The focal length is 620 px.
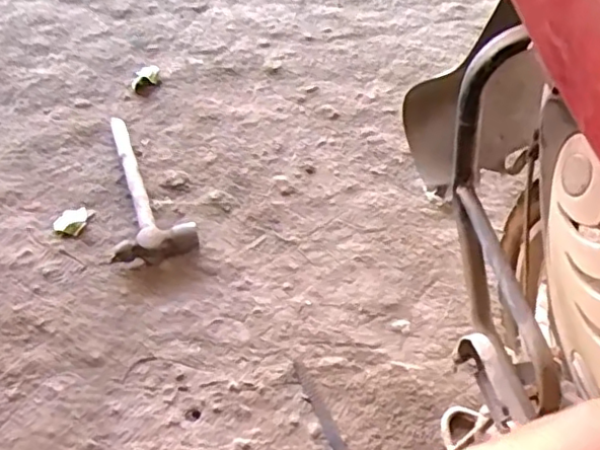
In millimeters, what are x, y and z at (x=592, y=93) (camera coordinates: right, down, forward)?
(131, -59, 279)

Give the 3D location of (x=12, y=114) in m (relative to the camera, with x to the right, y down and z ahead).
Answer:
(-0.502, -0.194, 1.090)

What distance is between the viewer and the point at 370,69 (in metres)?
1.170

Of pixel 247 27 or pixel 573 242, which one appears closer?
pixel 573 242

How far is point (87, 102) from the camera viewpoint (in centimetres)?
111.7

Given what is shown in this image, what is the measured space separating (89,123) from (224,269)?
38.7cm

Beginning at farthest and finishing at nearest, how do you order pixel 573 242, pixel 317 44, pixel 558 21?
pixel 317 44
pixel 573 242
pixel 558 21

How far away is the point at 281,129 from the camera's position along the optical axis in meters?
1.074

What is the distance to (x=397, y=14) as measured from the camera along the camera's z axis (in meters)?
1.245

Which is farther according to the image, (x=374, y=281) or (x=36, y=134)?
(x=36, y=134)

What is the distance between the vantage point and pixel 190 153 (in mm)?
1049

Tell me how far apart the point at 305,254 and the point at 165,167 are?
0.278m

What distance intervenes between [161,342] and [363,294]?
296 millimetres

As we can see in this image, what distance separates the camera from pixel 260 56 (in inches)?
46.45

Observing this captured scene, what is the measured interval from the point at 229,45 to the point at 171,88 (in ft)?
0.490

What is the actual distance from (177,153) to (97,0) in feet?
1.369

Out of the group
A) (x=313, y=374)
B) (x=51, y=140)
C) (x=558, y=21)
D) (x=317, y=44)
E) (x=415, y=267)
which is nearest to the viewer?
(x=558, y=21)

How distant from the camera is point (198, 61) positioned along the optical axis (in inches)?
45.86

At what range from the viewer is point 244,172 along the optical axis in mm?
1029

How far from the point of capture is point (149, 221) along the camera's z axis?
96.6 centimetres

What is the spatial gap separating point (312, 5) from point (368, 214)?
0.514 metres

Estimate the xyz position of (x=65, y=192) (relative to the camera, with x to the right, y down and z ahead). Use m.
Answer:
(-0.383, -0.054, 1.017)

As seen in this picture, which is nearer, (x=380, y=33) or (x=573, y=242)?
(x=573, y=242)
